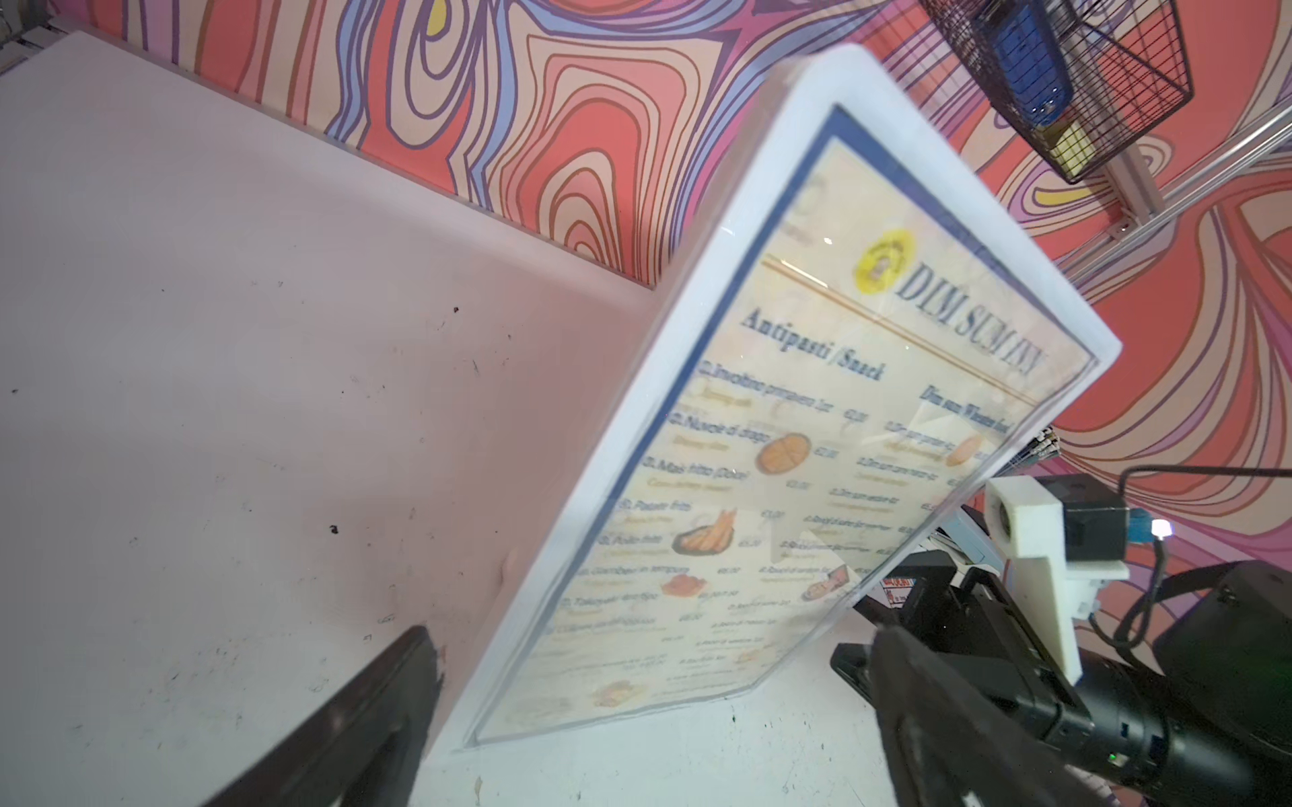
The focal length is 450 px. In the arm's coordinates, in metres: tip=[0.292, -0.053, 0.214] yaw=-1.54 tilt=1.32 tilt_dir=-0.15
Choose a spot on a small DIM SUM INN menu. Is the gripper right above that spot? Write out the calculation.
Small DIM SUM INN menu: at (881, 357)
Spot straight below the gripper: (408, 783)
Offset right in the image: about 0.064 m
Offset up in the image: about 0.086 m
Image right, in the arm's axes = (cos(yaw), sin(yaw)) = (cos(-1.54), sin(-1.54)) = (0.031, -1.000)
Image up, in the arm's axes = (-sin(yaw), cos(yaw)) = (1.000, 0.031)
Move = offset right * image right + offset up * image up = 0.064 * (0.031, -1.000) + 0.086 * (1.000, 0.031) = (0.088, -0.061) m
Goal = tip + move = (0.292, -0.053) + (0.088, -0.061) = (0.380, -0.114) m
Distance to move = sqrt(0.088^2 + (-0.061)^2) = 0.107 m
Lined up (within 0.02 m)? 0.107 >= 0.02, so no
